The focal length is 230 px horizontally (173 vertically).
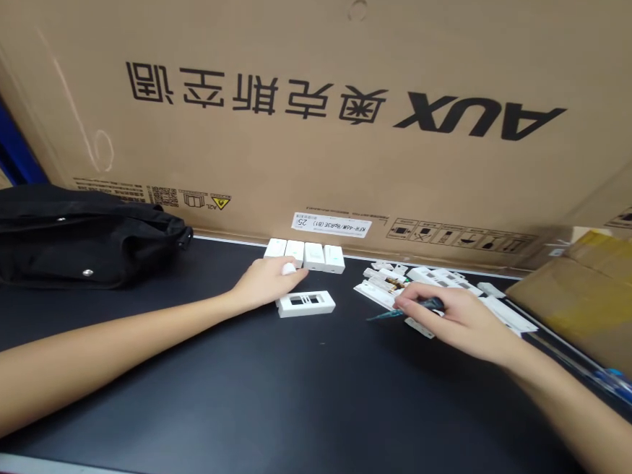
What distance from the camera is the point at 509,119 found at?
0.35 m

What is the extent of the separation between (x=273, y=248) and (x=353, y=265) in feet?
0.53

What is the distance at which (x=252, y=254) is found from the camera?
0.51m

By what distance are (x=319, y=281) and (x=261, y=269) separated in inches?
4.85

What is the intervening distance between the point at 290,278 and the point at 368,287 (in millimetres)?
155

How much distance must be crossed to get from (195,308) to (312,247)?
266mm

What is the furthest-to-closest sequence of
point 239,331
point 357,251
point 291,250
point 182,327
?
point 357,251 > point 291,250 > point 239,331 > point 182,327

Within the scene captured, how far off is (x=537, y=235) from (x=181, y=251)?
25.06 inches

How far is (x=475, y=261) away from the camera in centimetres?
51.7

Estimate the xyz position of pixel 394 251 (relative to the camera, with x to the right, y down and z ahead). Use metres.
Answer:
(0.151, 0.038, 0.488)

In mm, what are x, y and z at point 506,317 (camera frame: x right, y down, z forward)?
(292, 169, 412)

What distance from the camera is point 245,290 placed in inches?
10.94

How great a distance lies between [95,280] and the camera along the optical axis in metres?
0.27

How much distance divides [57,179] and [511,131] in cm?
74.0

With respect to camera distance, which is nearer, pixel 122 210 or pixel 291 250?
pixel 122 210

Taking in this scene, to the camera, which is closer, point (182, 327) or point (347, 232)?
point (182, 327)

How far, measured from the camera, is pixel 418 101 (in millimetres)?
329

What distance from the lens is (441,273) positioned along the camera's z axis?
468 mm

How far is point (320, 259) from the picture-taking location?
0.42 m

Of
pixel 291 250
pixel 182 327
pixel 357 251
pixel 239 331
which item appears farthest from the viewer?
pixel 357 251

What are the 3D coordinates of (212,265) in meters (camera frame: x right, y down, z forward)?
(-0.206, 0.076, 0.430)

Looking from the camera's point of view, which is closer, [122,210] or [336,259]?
[122,210]

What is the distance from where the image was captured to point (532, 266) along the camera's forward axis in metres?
0.53
